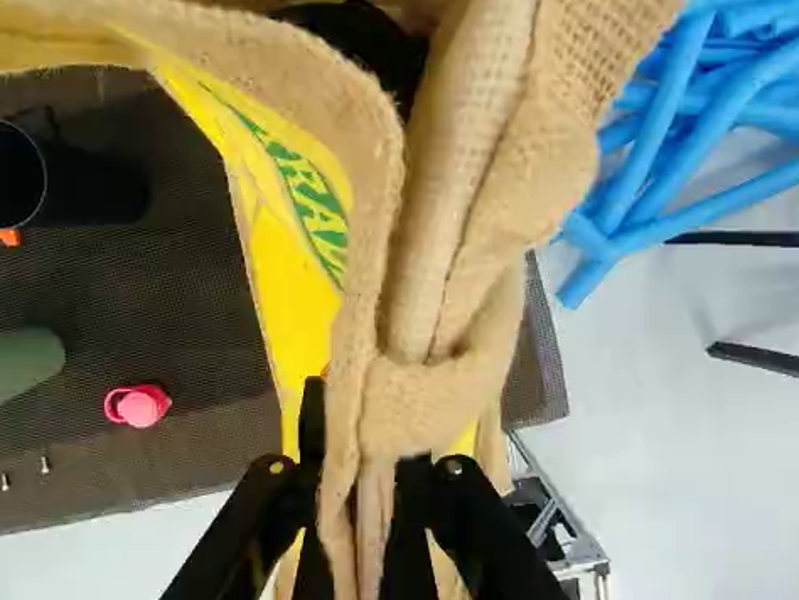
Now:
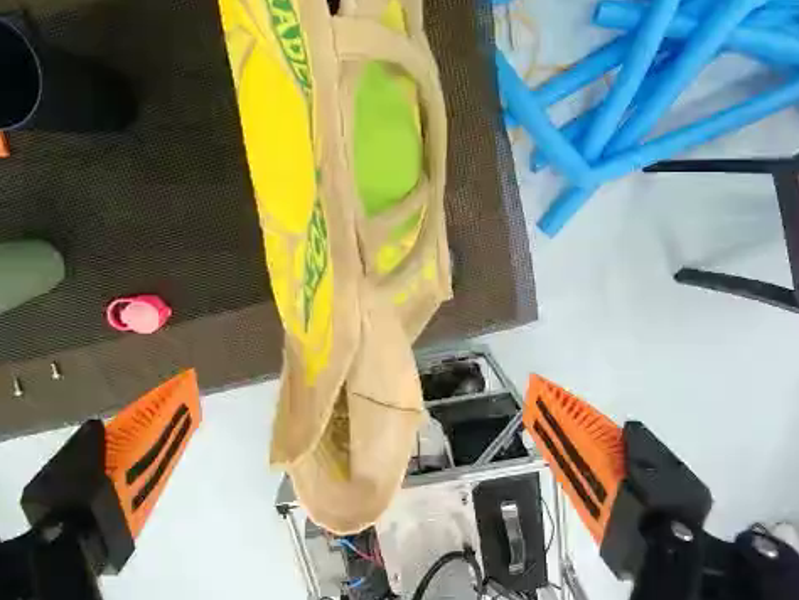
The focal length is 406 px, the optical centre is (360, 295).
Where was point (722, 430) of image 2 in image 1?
[778, 520]
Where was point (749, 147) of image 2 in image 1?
[774, 219]
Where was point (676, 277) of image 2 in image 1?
[710, 352]
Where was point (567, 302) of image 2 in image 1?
[594, 377]
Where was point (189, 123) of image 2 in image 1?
[201, 212]
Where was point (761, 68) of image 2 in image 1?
[778, 140]
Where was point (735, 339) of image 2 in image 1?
[782, 417]
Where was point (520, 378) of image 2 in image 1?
[550, 464]
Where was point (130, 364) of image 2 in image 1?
[125, 459]
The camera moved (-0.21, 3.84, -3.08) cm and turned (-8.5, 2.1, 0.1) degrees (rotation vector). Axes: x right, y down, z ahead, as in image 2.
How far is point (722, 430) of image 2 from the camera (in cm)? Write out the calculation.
Same point in image 1: (778, 520)
Lens distortion: too large to triangulate
Depth ≈ 135.4 cm
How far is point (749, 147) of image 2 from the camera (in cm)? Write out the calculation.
Same point in image 1: (774, 219)
Lens distortion: too large to triangulate
Depth ≈ 110.2 cm
